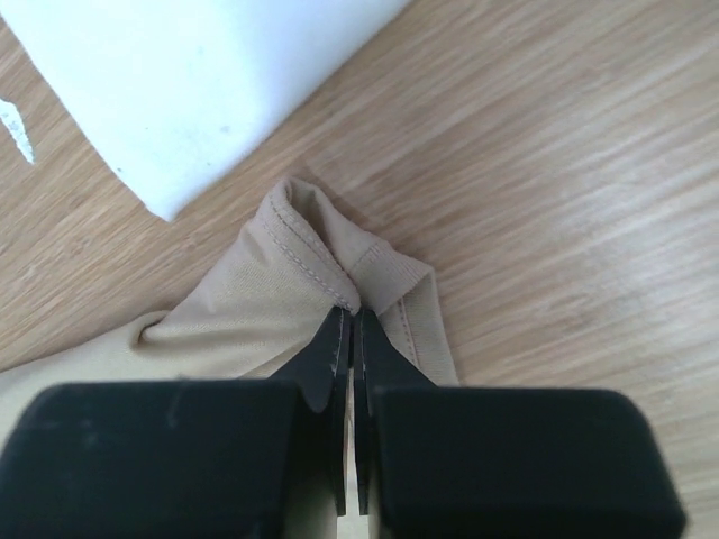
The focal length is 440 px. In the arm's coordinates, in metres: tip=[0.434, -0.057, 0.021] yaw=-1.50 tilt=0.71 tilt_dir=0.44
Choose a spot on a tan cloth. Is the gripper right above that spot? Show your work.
Tan cloth: at (298, 261)
Spot straight below the gripper: (358, 316)
Error right in the picture ≈ -0.018 m
Error up in the picture ≈ 0.021 m
Picture right, in the arm's axes = (cos(yaw), sin(yaw)) = (cos(-1.50), sin(-1.50)) = (0.071, -0.997)
Picture up, in the arm's axes = (-sin(yaw), cos(yaw)) = (0.997, 0.071)
Move = error right × picture right + error up × picture up = -0.018 × (0.071, -0.997) + 0.021 × (0.997, 0.071) = (0.020, 0.019) m
New position = tip + move = (0.434, -0.057) + (0.020, 0.019) = (0.454, -0.038) m
Length of the move = √(0.020² + 0.019²) = 0.028 m
Lined up (within 0.02 m)? 0.028 ≥ 0.02, so no
